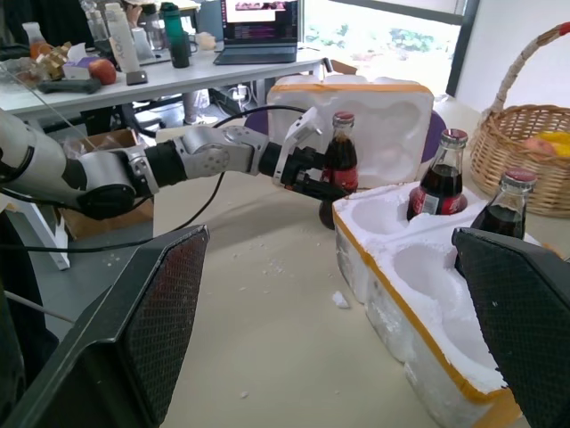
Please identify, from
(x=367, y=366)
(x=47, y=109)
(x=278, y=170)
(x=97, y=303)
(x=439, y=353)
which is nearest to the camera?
(x=97, y=303)

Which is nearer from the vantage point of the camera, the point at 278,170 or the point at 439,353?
the point at 439,353

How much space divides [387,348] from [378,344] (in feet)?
0.05

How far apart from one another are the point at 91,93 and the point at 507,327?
1.32 metres

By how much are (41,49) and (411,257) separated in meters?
1.44

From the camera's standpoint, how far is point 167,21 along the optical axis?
49.29 inches

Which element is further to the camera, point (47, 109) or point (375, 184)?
point (47, 109)

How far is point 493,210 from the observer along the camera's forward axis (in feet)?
1.08

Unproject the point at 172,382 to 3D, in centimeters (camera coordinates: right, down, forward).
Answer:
(-2.3, 3.6, 7.4)

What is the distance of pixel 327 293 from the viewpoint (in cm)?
43.7

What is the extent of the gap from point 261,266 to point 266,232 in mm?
68

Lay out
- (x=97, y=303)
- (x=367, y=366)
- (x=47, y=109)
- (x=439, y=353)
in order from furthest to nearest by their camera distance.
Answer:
(x=47, y=109) > (x=367, y=366) > (x=439, y=353) > (x=97, y=303)

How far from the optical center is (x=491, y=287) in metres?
0.08

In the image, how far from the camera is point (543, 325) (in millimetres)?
66

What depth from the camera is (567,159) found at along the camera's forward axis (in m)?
0.50

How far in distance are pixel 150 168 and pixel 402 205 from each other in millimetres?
317

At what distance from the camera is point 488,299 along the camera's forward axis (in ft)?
0.28

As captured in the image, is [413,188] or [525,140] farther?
[525,140]

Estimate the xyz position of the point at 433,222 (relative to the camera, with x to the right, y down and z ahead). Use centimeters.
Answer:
(17.4, 1.0, 39.9)

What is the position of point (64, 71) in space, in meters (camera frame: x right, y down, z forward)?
(-0.724, -0.475, 1.162)

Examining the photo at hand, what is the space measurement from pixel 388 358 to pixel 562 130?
1.776 feet

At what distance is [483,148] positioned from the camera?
557mm

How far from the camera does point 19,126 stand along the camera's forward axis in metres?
0.35
